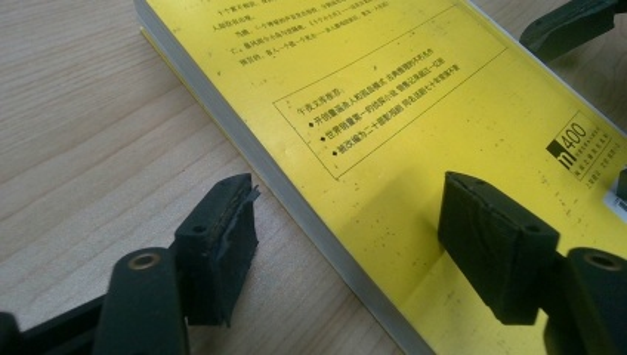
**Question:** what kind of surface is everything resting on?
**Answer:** a light wood-grain tabletop

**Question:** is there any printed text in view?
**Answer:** yes, there's printed text in view.

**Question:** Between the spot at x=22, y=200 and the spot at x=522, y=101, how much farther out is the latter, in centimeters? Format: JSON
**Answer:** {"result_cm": 4.5}

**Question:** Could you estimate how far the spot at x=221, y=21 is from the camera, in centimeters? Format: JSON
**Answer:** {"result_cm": 10.3}

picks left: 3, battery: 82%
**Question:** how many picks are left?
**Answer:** there are 3 picks left.

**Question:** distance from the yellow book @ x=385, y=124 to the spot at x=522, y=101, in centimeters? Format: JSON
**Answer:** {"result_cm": 8.3}

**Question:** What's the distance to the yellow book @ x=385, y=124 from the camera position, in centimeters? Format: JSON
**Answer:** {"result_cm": 10.3}

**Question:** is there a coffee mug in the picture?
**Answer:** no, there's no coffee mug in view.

